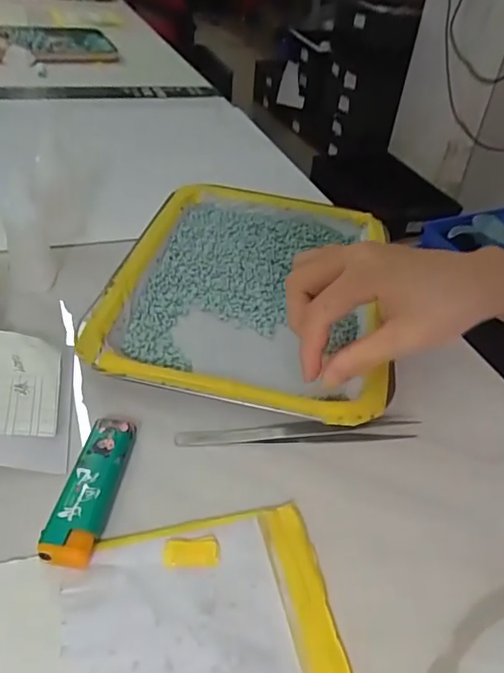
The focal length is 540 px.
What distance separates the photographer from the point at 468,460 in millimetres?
302

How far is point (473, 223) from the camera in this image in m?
2.02

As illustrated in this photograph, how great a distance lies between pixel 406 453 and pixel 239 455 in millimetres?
95

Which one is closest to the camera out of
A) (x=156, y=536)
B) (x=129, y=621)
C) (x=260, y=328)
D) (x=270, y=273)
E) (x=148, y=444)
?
(x=129, y=621)

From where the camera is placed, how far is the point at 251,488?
10.91 inches

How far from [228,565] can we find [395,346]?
14.0cm

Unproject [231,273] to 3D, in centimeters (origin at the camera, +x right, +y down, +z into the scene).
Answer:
(-1.5, -4.8, 41.0)

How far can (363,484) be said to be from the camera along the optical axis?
0.28m

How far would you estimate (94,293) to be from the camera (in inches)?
15.68

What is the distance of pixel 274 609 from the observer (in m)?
0.23

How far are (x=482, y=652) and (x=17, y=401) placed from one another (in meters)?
0.24

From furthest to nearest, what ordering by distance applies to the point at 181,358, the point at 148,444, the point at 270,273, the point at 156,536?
1. the point at 270,273
2. the point at 181,358
3. the point at 148,444
4. the point at 156,536

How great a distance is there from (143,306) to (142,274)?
0.03m

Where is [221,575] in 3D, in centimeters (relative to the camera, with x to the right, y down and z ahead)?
(-1.3, 10.3, 23.4)

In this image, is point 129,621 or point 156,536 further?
point 156,536

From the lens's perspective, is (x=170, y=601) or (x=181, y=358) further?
(x=181, y=358)

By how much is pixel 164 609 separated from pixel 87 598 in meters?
0.03

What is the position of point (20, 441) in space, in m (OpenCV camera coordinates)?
(-0.115, 0.052, 0.268)

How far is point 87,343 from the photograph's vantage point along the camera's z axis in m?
0.31

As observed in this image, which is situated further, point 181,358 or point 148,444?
point 181,358

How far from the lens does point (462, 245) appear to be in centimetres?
199.3

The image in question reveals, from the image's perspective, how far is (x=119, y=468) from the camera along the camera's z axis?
0.27 meters

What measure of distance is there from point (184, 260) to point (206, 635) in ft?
0.88
